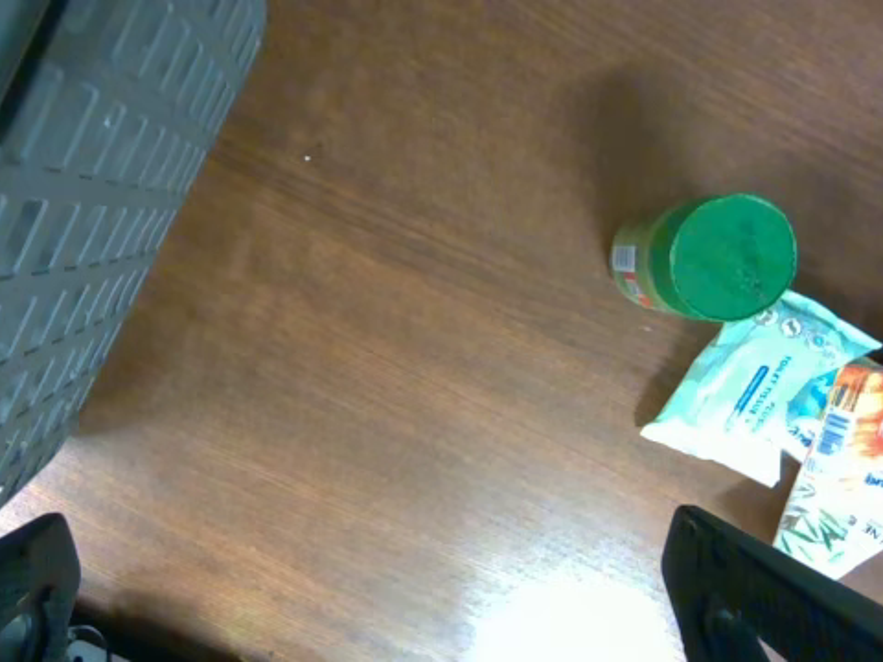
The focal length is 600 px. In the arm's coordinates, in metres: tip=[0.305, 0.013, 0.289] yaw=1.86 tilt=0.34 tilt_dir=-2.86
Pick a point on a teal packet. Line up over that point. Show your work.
Teal packet: at (771, 350)
Going straight down, the gripper lands at: (373, 333)
Offset right in the picture: about 0.233 m
Offset up in the picture: about -0.003 m
Picture right, in the arm's axes = (cos(yaw), sin(yaw)) = (cos(1.86), sin(1.86)) = (-0.285, 0.958)
Picture up, in the arm's axes = (-sin(yaw), cos(yaw)) = (-0.958, -0.285)
Move = offset right * picture right + offset up * picture up = 0.233 * (-0.285, 0.958) + (-0.003) * (-0.958, -0.285) = (-0.064, 0.224) m
Target = tip + move = (0.305, 0.013) + (-0.064, 0.224) = (0.241, 0.237) m
Distance to move = sqrt((-0.064)^2 + 0.224^2) = 0.233 m
Lined up already (within 0.02 m)? 0.233 >= 0.02, so no
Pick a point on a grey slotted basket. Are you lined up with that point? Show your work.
Grey slotted basket: at (8, 258)
Going straight down, the gripper lands at: (373, 333)
Offset right in the picture: about -0.107 m
Offset up in the picture: about 0.046 m
Picture right, in the arm's axes = (cos(yaw), sin(yaw)) = (cos(1.86), sin(1.86)) = (-0.285, 0.958)
Picture up, in the arm's axes = (-sin(yaw), cos(yaw)) = (-0.958, -0.285)
Move = offset right * picture right + offset up * picture up = -0.107 * (-0.285, 0.958) + 0.046 * (-0.958, -0.285) = (-0.014, -0.116) m
Target = tip + move = (0.305, 0.013) + (-0.014, -0.116) = (0.291, -0.103) m
Distance to move = sqrt((-0.014)^2 + (-0.116)^2) = 0.117 m
Lined up (within 0.02 m)? 0.117 >= 0.02, so no
